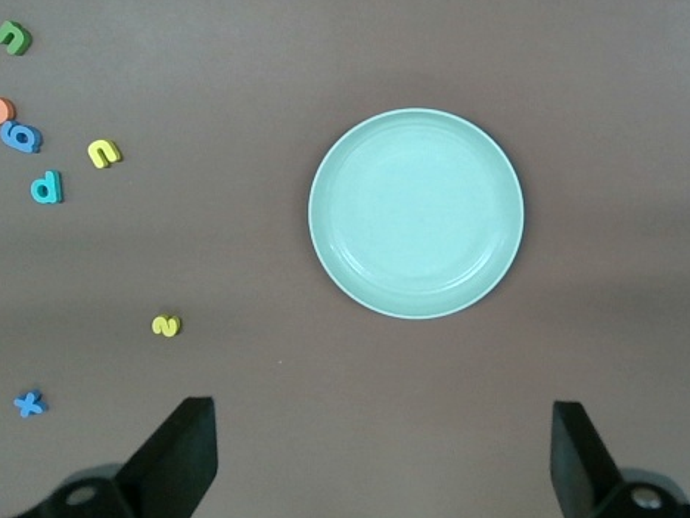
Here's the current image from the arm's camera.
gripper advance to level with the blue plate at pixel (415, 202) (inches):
15.1
